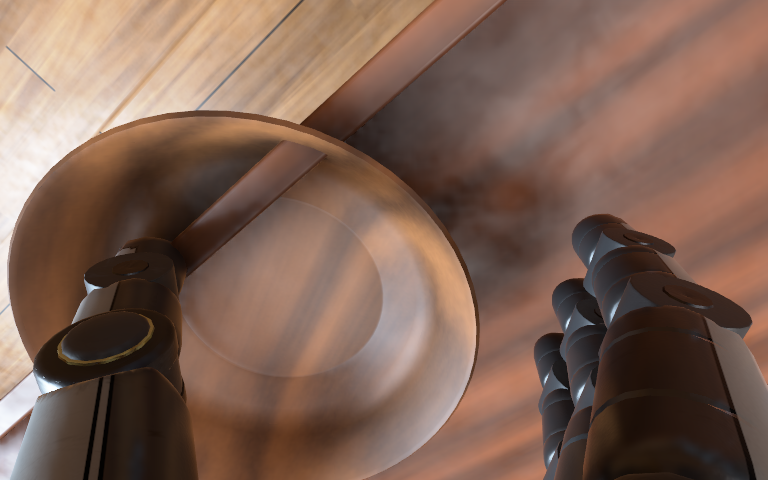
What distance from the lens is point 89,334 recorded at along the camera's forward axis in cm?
8.6

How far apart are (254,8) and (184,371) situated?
3.025ft

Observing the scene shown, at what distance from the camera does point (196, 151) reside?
149 millimetres

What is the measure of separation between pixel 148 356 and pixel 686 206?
23.9cm

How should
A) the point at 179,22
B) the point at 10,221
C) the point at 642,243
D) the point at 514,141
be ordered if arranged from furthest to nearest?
1. the point at 10,221
2. the point at 179,22
3. the point at 514,141
4. the point at 642,243

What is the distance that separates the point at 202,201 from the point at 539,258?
0.580 feet

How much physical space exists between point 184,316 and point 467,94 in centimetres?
19.1

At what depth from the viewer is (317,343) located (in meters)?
0.211

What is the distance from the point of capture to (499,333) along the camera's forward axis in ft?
0.713

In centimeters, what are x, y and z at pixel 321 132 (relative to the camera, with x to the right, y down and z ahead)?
(-2.1, -3.6, 12.2)

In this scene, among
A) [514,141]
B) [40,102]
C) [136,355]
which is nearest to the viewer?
[136,355]

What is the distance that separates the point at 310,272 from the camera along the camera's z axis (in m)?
0.192

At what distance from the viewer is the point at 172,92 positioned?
929 millimetres

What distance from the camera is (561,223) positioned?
189 mm

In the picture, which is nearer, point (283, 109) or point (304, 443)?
point (304, 443)

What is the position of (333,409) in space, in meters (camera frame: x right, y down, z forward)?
(-0.031, 0.103, 0.218)

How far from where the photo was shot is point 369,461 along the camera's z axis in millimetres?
195

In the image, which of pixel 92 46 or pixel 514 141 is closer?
pixel 514 141

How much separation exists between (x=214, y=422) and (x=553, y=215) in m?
0.224

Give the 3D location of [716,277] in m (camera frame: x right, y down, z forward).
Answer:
(0.187, 0.021, 0.202)

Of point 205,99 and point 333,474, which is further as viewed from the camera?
point 205,99

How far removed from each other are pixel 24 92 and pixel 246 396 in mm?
1202

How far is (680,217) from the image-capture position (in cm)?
18.8
